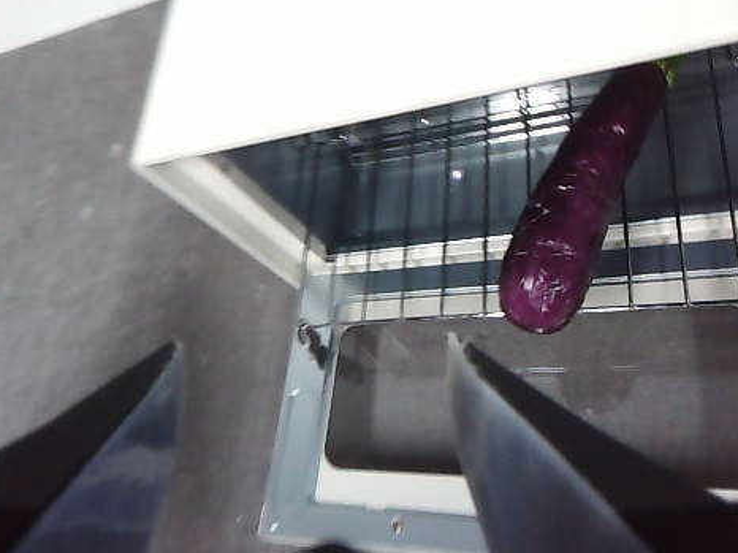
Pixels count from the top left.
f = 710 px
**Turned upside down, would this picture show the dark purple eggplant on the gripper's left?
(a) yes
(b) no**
a

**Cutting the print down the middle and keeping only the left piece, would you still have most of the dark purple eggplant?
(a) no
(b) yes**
a

